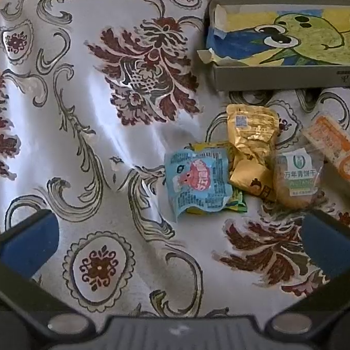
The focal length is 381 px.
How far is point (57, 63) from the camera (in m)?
0.43
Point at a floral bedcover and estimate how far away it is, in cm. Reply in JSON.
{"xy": [55, 93], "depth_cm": 42.4}
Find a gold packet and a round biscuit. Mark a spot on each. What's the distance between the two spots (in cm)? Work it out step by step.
Gold packet: at (250, 147), depth ~ 39.1 cm
Round biscuit: at (296, 186), depth ~ 35.3 cm
Gap across the image ~ 5.3 cm
Depth gap = 39.1 - 35.3 = 3.8 cm
Distance = sqrt(gap across the image**2 + depth gap**2) = sqrt(5.3**2 + 3.8**2) = 6.5 cm
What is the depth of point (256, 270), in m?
0.28
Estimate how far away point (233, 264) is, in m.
0.29
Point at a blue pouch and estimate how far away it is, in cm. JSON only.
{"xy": [197, 184], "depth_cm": 36.6}
